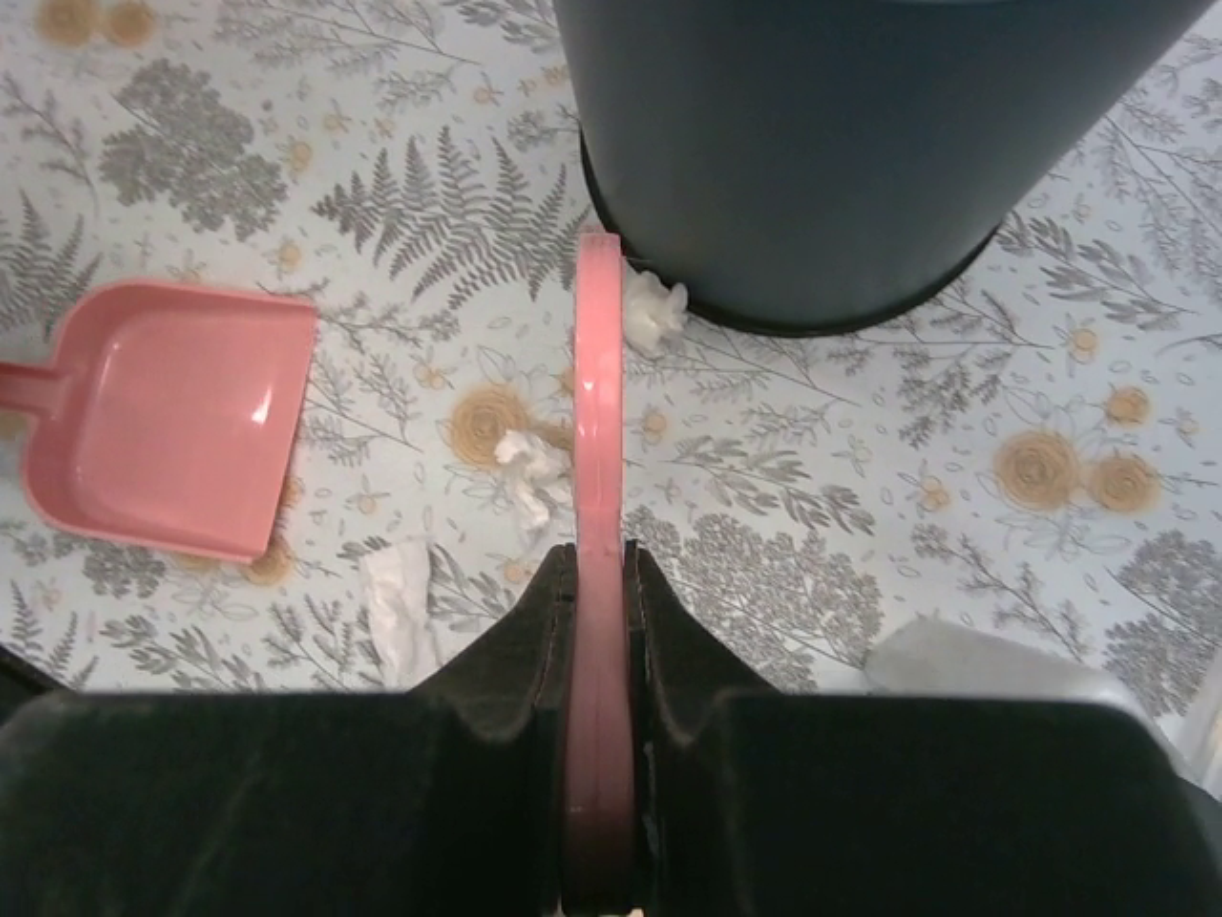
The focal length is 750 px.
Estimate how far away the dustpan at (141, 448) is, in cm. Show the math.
Actual span ≈ 14.3 cm
Edge pixels: (126, 541), (168, 283)
Span in pixels = √((168 - 126)² + (541 - 283)²) = 261 px
Depth = focal length · actual span / span in pixels = 750 · 14.3 / 261 = 41.1 cm
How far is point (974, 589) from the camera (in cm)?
36.9
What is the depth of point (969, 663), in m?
0.27
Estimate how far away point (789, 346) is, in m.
0.39
